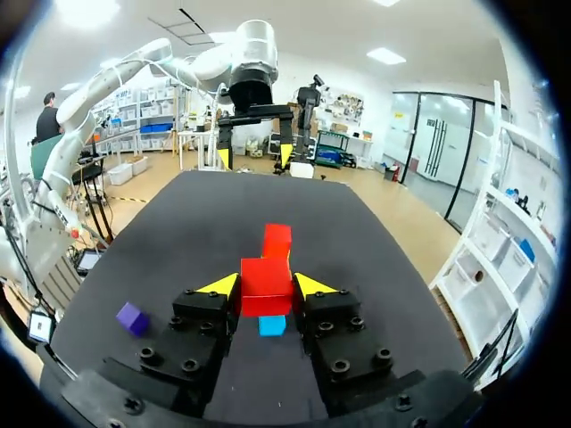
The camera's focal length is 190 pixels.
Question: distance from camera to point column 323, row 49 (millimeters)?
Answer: around 3174 mm

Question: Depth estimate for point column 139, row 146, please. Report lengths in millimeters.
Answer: around 3310 mm

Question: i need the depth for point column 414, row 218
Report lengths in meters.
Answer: around 2.24 m

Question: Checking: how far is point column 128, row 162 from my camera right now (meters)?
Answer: around 2.43 m

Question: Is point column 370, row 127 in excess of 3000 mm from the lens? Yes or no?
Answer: yes

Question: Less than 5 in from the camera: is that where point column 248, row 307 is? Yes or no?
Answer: yes

